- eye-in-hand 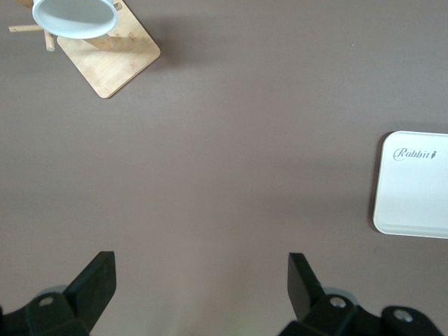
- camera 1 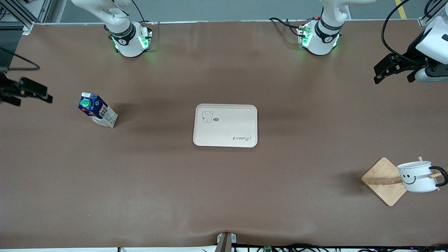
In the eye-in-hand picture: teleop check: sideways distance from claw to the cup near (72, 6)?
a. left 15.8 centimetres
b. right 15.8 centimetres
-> a.
